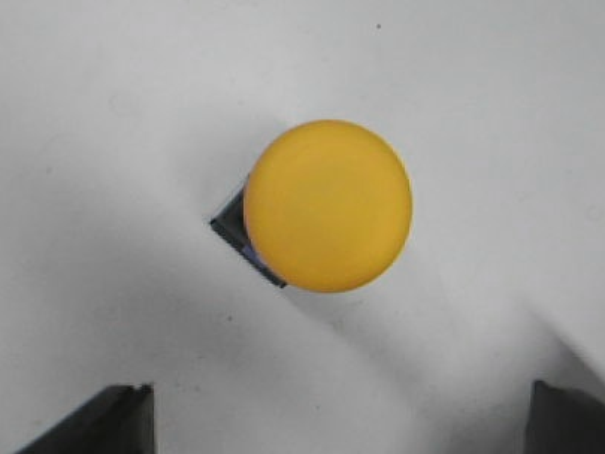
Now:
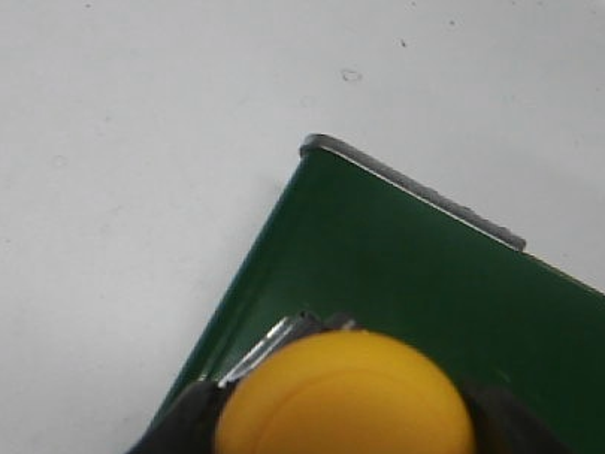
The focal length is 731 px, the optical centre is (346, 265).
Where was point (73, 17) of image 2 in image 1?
[361, 41]
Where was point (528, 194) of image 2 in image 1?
out of view
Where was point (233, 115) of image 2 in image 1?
[510, 214]
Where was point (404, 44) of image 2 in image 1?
out of view
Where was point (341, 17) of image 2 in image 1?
out of view
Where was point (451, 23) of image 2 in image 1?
out of view
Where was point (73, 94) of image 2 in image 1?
hidden
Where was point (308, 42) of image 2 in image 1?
out of view
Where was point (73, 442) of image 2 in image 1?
out of view
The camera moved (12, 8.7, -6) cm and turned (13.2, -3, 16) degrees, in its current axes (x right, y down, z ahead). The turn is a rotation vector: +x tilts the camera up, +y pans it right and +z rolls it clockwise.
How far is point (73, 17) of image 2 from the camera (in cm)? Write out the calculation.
Same point in image 1: (361, 41)
Lens distortion: small
With the camera's turn undone = (361, 41) rotated by (-13.2, 3, -16) degrees = (361, 213)
Shift in x = 361 - 73 = 288 px
Pixels from centre = 361 - 346 = 15 px
Depth = (focal length · move right - pixels from centre · move ahead) / shift = (731 · 12 - 15 · (-6)) / 288 = (8772 - (-90)) / 288 = 8862 / 288 = 30.8 cm
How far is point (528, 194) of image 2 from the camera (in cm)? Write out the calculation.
Same point in image 1: out of view, so can't triangulate
Estimated depth ≈ 32.8 cm
